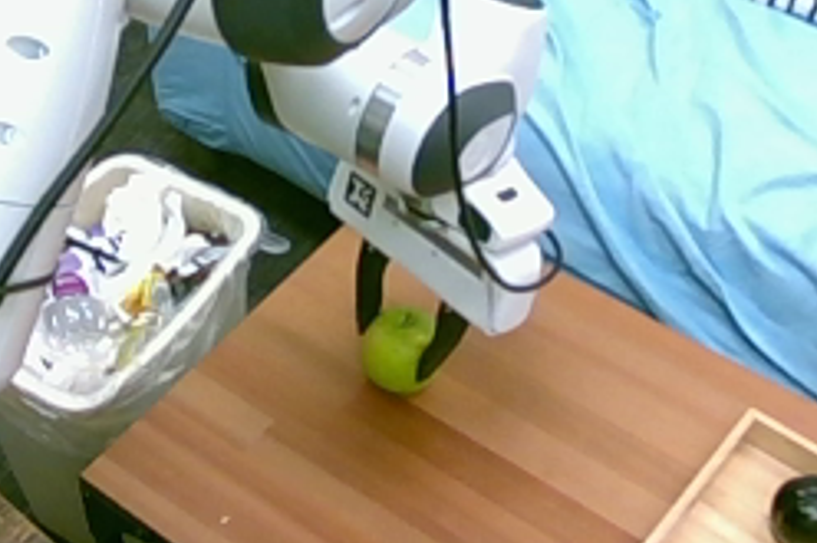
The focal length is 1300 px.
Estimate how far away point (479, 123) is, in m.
0.861
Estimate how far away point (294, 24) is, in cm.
48.2
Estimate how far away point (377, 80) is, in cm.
86.9
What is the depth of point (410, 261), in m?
1.053
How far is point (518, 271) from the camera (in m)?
0.976
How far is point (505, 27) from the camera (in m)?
0.893
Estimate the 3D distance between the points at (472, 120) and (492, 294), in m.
0.179
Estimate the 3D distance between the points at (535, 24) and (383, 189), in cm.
20.6
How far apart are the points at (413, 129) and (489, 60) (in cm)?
7.9
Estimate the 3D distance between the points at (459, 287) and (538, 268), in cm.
6.4
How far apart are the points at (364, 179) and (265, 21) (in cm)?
59.3
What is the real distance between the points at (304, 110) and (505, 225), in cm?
17.7
